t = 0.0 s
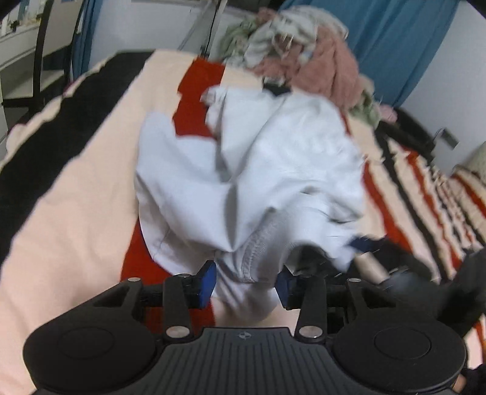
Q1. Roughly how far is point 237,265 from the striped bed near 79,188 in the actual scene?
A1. That's roughly 17.1 centimeters.

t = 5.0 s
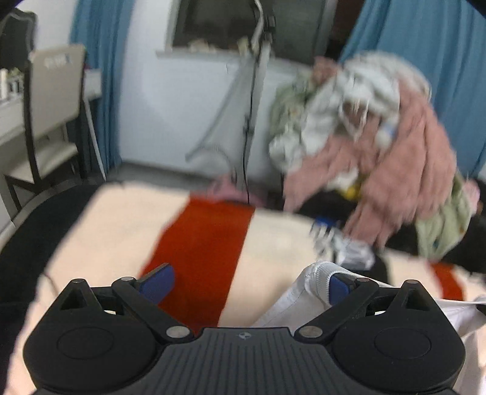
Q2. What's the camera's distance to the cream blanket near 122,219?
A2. 17.3 centimeters from the camera.

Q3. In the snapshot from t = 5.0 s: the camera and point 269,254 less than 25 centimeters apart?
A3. yes

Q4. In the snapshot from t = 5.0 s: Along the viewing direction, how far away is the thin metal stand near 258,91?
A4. I'd say 87.3 centimeters.

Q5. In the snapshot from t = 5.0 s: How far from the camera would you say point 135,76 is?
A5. 103.9 centimeters.

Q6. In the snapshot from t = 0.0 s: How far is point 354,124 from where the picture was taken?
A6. 62.7 centimeters from the camera.

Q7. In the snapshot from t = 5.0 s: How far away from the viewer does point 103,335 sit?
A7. The camera is 5.0 centimeters from point 103,335.

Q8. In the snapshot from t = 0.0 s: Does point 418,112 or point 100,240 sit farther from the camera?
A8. Point 418,112 is farther.

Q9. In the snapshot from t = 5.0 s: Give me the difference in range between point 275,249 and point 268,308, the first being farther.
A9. Approximately 3.9 centimeters.

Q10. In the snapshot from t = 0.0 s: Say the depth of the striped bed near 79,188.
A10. 18.0 centimeters from the camera.

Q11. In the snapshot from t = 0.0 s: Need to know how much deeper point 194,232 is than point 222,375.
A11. Something like 11.1 centimeters.

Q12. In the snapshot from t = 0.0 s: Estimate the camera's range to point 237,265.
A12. I'd say 15.5 centimeters.

